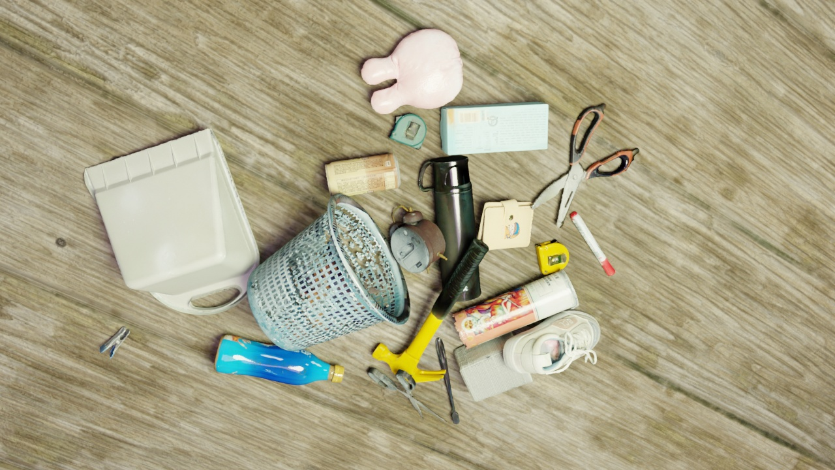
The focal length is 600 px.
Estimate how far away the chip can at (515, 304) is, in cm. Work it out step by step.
Opposite edges: (457, 332), (573, 287)
True size parallel to the image plane ≈ 22.2 cm
Size in pixels = √((573 - 457)² + (332 - 287)²) = 124 px
Depth = focal length × true size / size in pixels = 600 × 22.2 / 124 = 107.4 cm
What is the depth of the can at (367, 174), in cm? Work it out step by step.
Opposite edges: (326, 180), (399, 169)
True size parallel to the image plane ≈ 12.0 cm
Size in pixels = √((399 - 326)² + (180 - 169)²) = 74 px
Depth = focal length × true size / size in pixels = 600 × 12.0 / 74 = 97.3 cm
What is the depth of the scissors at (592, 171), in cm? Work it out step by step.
Opposite edges: (605, 105), (531, 207)
True size parallel to the image plane ≈ 21.9 cm
Size in pixels = √((605 - 531)² + (207 - 105)²) = 126 px
Depth = focal length × true size / size in pixels = 600 × 21.9 / 126 = 104.3 cm
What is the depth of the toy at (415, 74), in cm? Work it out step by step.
Opposite edges: (360, 71), (463, 71)
True size parallel to the image plane ≈ 16.1 cm
Size in pixels = 463 - 360 = 103 px
Depth = focal length × true size / size in pixels = 600 × 16.1 / 103 = 93.8 cm
